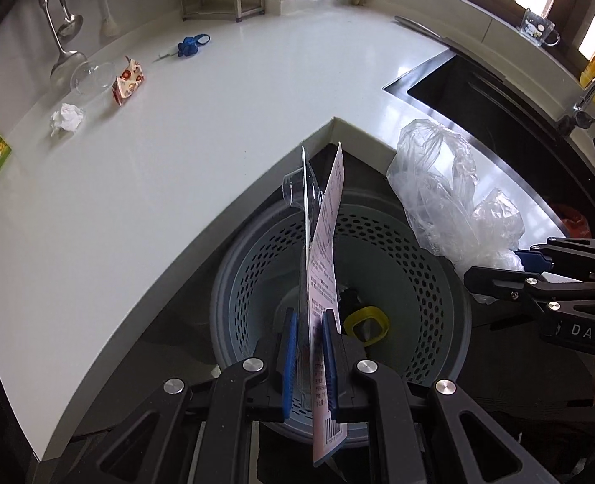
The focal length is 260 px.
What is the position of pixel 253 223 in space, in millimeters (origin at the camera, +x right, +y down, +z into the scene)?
(-44, -19, 250)

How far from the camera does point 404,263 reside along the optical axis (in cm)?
32.0

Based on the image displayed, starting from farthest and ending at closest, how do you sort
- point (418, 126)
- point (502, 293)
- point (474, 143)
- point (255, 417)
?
point (474, 143) → point (418, 126) → point (502, 293) → point (255, 417)

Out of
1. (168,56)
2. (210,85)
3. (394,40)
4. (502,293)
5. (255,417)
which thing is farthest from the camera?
(394,40)

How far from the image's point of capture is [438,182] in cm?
14.7

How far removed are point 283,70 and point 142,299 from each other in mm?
294

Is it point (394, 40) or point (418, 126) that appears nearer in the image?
point (418, 126)

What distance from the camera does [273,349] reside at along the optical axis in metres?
0.089

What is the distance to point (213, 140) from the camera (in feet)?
0.697

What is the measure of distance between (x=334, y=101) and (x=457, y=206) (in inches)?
6.81

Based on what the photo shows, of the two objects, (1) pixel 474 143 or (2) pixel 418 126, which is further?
(1) pixel 474 143

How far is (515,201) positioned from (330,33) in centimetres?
40.0

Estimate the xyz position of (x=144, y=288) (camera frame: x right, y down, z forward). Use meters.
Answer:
(-0.108, 0.032, 0.155)

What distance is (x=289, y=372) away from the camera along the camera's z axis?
7.7cm

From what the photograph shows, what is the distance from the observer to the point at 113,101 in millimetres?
260

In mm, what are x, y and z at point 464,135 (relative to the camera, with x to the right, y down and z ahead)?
(193, -126, 233)

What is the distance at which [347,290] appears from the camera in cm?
46.5

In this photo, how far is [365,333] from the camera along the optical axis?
40.8 cm

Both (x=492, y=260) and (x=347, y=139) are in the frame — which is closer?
(x=492, y=260)

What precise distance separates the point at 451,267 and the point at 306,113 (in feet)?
0.728

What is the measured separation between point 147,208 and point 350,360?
186 mm

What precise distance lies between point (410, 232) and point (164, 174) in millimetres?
263

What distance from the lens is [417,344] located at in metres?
0.289
